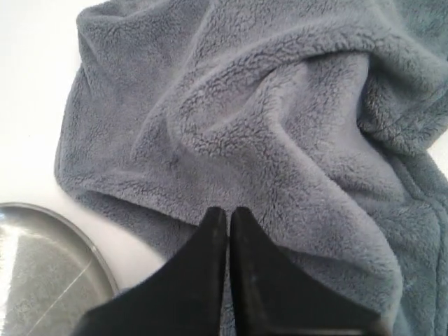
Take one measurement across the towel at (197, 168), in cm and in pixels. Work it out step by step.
Physical size ≈ 28.0 cm
Edges: (55, 168), (437, 168)
Size in pixels = 437 - 55 = 382 px
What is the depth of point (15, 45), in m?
0.376
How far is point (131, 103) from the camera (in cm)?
27.8
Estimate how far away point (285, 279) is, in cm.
7.1
